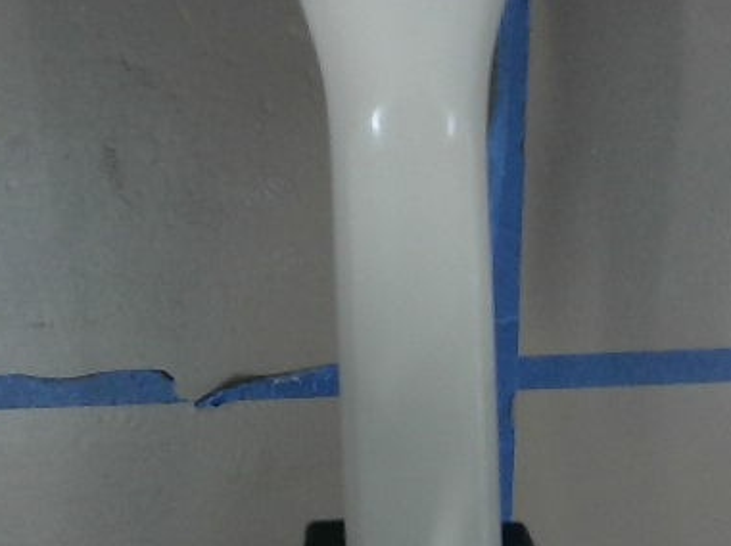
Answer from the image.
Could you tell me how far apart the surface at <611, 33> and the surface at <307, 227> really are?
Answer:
83 mm
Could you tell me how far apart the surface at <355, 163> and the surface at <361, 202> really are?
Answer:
6 mm
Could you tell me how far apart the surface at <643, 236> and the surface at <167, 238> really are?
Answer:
117 mm
